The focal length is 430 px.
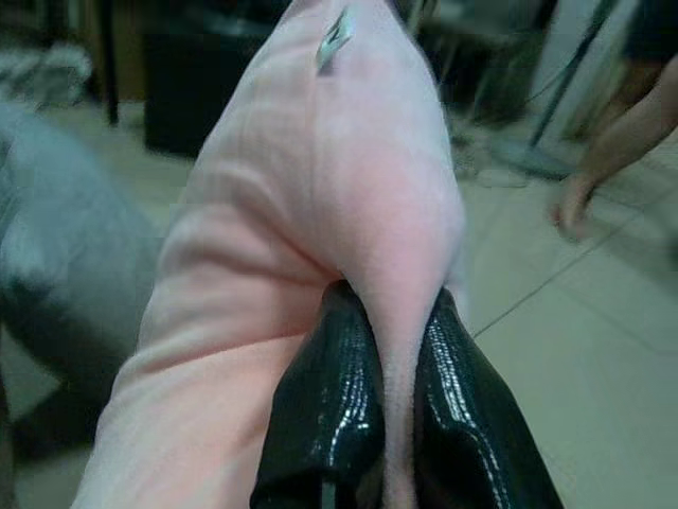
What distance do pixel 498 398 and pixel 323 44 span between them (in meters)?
0.116

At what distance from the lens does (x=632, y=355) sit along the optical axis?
888 mm

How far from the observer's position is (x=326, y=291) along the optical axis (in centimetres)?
8.4

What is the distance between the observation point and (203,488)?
89mm

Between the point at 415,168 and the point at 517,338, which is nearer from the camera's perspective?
the point at 415,168

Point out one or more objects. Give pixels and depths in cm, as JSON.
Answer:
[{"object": "pink fabric", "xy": [318, 212], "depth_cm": 9.7}]

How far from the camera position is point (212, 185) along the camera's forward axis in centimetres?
14.0

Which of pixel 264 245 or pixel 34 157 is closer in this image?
pixel 264 245

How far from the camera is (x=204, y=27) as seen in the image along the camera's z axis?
34.80 inches

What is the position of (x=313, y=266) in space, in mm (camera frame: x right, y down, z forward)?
(-8, 3, 110)

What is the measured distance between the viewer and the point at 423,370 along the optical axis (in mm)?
64

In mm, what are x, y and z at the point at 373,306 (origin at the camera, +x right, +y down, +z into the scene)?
(5, 8, 72)

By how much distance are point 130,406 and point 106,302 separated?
0.696 ft

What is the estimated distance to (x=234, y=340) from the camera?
11.7cm

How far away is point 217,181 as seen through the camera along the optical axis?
0.137 metres

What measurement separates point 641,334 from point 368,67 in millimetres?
1063

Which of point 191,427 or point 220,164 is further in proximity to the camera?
point 220,164

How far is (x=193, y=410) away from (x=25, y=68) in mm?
1268
